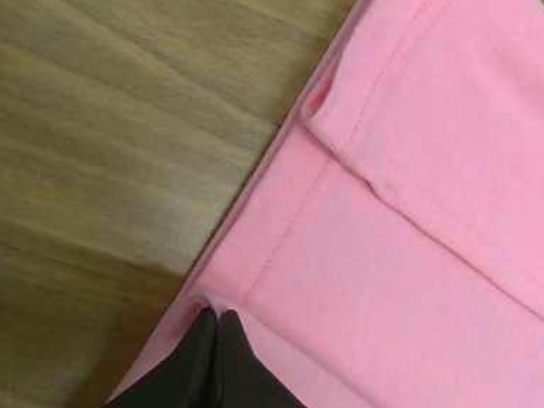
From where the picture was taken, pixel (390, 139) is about 18.8 cm away.
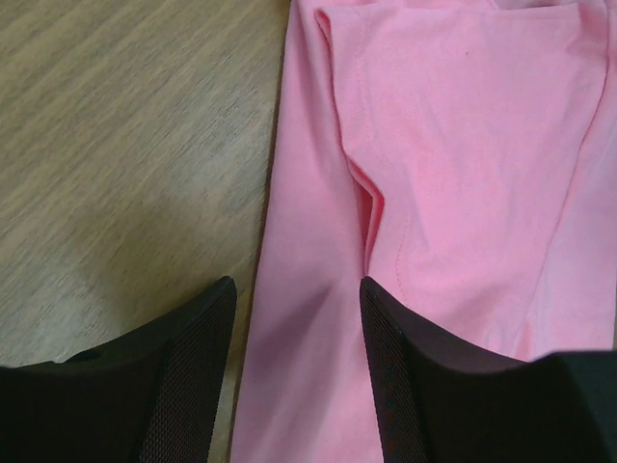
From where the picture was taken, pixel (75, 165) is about 12.9 cm away.
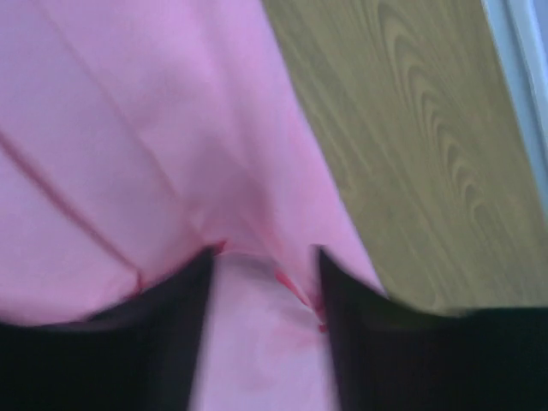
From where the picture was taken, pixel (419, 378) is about 6.1 cm away.
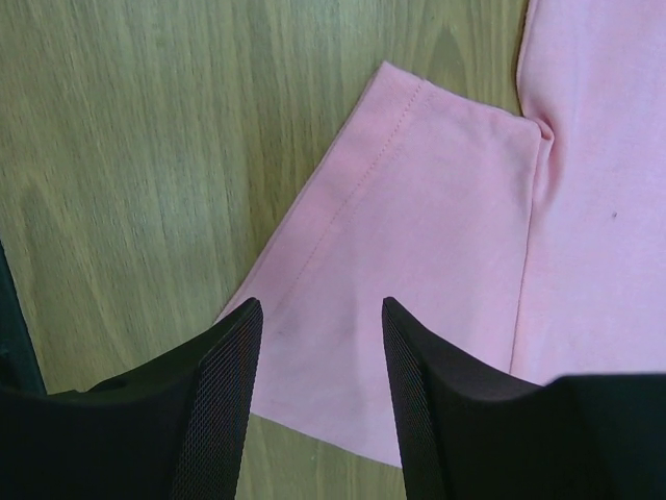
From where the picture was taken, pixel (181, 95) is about 15.6 cm away.
